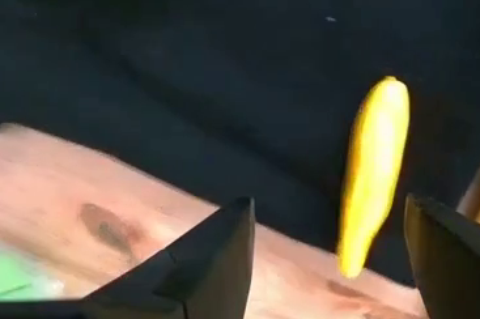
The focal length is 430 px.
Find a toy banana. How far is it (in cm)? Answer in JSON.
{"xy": [382, 120], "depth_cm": 13.6}
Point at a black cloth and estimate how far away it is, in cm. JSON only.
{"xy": [196, 59], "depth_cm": 14.9}
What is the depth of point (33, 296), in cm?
18.1
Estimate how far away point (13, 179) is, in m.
0.188
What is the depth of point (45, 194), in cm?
18.7
